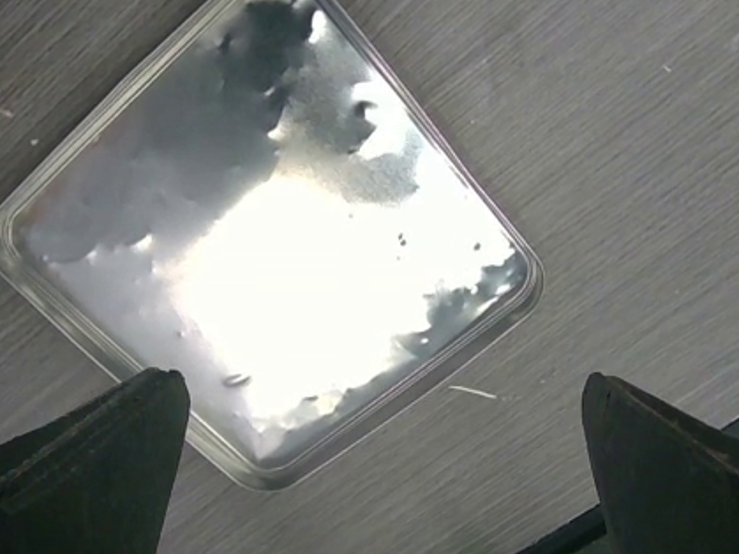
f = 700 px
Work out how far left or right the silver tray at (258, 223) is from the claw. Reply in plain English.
Looks like 57 millimeters to the left.
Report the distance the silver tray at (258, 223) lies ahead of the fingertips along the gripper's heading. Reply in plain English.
139 millimeters forward.
